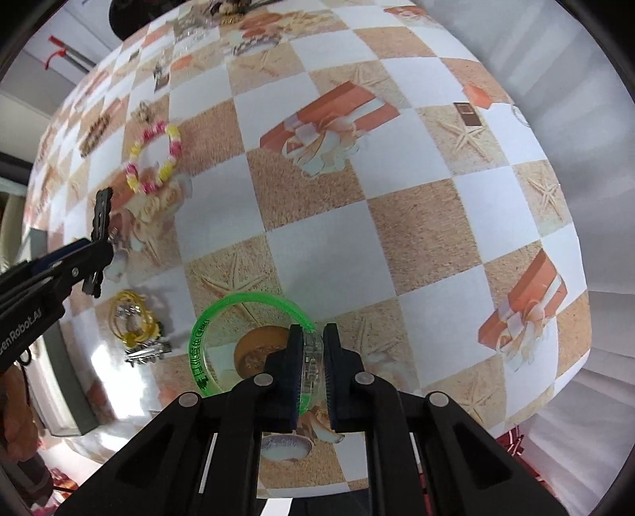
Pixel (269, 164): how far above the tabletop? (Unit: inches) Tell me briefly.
Relative to the tabletop, the height of pixel (269, 164) is 0.0 inches.
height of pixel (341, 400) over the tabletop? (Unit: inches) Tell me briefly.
Measured up from the tabletop, pixel (341, 400) is at 3.1 inches.
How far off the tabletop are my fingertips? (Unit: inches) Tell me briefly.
The fingertips are 0.7 inches off the tabletop.
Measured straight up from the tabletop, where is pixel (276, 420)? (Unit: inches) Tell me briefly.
Pixel (276, 420) is 3.5 inches above the tabletop.
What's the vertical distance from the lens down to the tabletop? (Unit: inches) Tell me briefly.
The lens's height over the tabletop is 5.8 inches.
